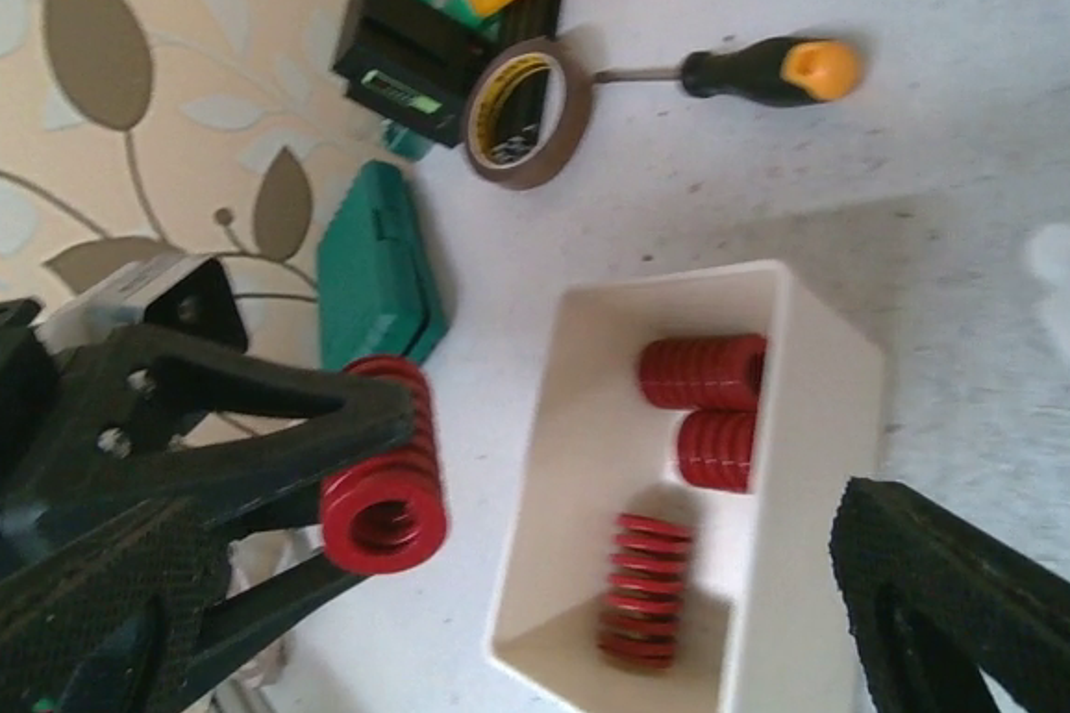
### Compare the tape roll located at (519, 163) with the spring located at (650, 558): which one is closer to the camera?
The spring.

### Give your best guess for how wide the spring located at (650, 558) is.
27 mm.

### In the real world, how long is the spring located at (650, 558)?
54 mm.

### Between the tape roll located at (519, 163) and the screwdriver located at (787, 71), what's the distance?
198 mm.

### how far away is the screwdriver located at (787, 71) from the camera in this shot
295 mm.

